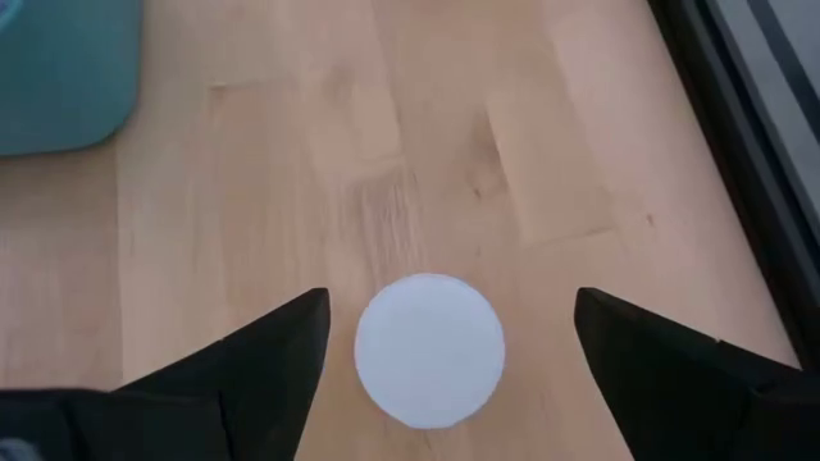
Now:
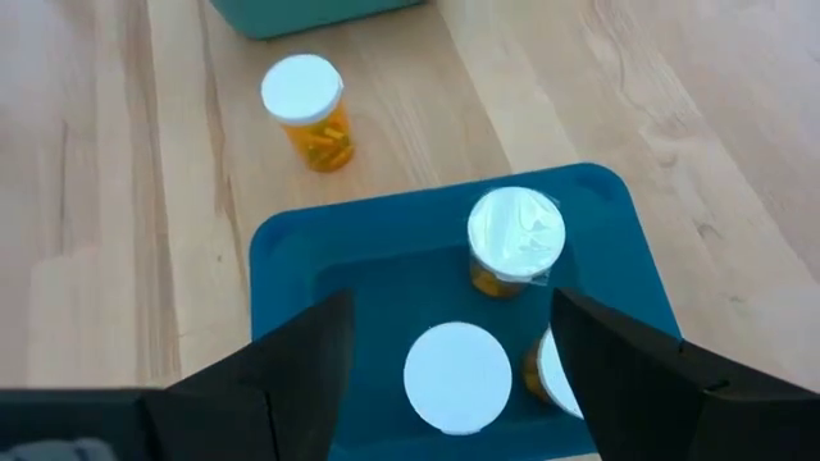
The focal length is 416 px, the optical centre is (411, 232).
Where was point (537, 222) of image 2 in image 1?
out of view
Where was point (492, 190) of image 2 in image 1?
out of view
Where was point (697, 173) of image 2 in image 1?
out of view
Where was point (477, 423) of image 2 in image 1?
out of view
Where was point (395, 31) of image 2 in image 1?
[32, 199]
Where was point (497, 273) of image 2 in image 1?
out of view
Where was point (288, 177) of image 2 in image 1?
out of view
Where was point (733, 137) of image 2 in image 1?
out of view
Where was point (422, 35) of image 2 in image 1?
[73, 215]
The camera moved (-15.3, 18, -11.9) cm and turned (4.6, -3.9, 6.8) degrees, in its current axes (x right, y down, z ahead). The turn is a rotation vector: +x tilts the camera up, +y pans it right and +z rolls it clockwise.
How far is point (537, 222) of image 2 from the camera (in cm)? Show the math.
Same point in image 1: out of view, so can't triangulate
Estimated depth ≈ 19.2 cm
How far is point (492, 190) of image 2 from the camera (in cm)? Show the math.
Same point in image 1: out of view, so can't triangulate
Estimated depth ≈ 20.4 cm
